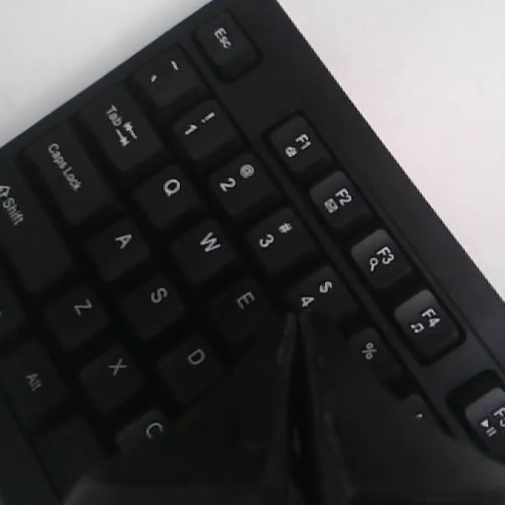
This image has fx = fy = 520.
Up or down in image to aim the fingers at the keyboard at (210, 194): up
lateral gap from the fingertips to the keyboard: left by 2.3 cm
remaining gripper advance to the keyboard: 3.8 cm
